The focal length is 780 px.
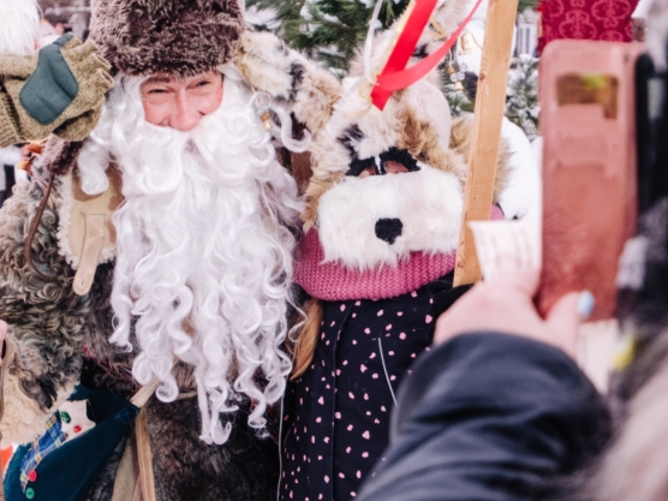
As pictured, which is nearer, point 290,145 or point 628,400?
point 628,400

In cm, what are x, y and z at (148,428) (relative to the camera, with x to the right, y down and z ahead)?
(-46, 44, 192)

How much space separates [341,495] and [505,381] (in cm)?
115

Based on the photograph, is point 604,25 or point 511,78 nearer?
point 604,25

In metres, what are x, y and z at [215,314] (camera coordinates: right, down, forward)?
(-0.28, 0.15, 1.80)

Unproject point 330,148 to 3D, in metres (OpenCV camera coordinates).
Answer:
(-0.01, -0.22, 1.68)

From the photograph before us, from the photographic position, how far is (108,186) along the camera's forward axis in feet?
5.85

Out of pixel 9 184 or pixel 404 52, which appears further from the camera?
pixel 9 184

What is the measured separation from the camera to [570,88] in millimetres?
664

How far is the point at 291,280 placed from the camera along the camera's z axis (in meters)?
1.83

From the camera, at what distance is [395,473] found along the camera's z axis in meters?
0.60

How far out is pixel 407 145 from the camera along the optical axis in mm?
1654

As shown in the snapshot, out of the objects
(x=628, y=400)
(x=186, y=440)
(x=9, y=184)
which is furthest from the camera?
(x=9, y=184)

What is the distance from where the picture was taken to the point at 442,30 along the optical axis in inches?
74.2

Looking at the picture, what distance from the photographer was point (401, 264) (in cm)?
166

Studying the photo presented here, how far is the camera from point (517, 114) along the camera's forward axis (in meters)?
4.21

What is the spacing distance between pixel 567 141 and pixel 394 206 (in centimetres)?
96

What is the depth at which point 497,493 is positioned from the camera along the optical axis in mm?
572

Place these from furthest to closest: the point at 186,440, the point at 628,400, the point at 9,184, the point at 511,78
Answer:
the point at 9,184
the point at 511,78
the point at 186,440
the point at 628,400

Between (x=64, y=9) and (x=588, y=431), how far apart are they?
10069 mm

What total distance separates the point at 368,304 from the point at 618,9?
265 cm

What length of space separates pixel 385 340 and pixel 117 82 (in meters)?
0.86

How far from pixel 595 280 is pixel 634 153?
0.35ft
